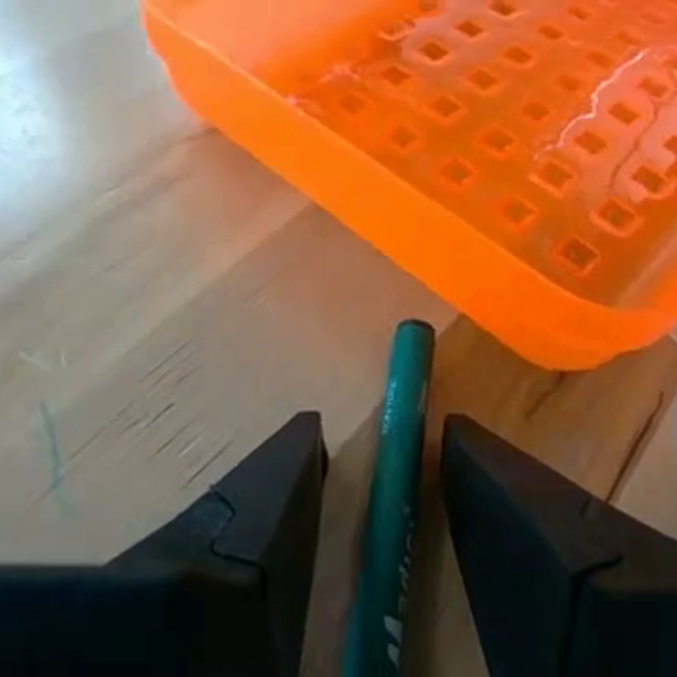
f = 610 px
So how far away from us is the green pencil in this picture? Maybe 10.0 cm.
